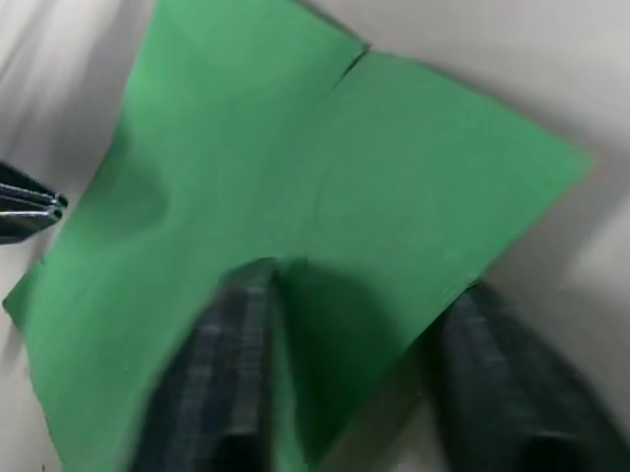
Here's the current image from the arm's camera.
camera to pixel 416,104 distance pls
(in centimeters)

9.6 centimeters.

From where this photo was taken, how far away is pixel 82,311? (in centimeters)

16.0 centimeters.

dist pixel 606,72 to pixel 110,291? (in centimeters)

13.2 centimeters.

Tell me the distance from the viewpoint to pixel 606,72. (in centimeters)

9.5 centimeters.

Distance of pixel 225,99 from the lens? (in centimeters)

14.0 centimeters.

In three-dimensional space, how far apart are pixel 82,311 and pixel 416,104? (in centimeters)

11.6 centimeters.

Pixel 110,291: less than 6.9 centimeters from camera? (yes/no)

No.

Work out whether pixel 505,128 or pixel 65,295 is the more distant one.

Pixel 65,295.

